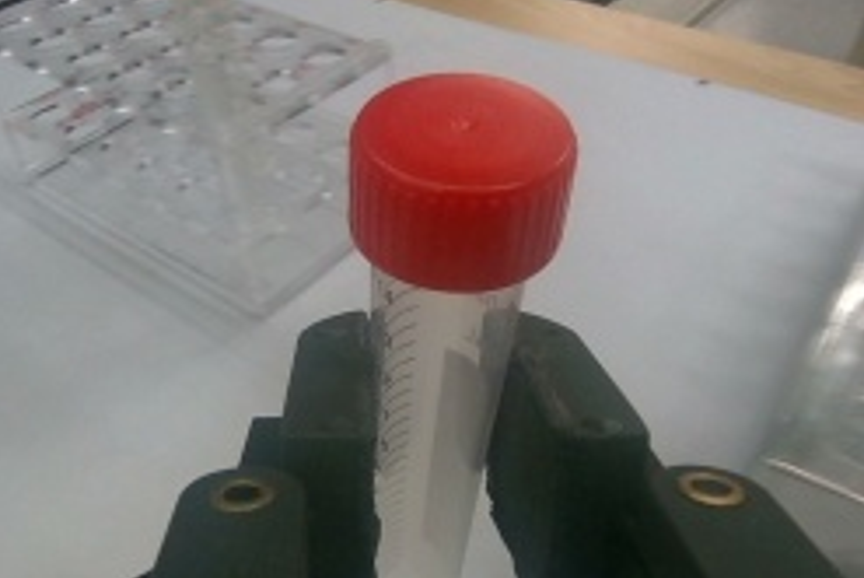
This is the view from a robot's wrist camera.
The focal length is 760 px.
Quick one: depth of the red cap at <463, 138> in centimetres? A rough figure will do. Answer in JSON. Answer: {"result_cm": 6}
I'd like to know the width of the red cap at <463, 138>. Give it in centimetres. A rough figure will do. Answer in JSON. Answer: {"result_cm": 2}
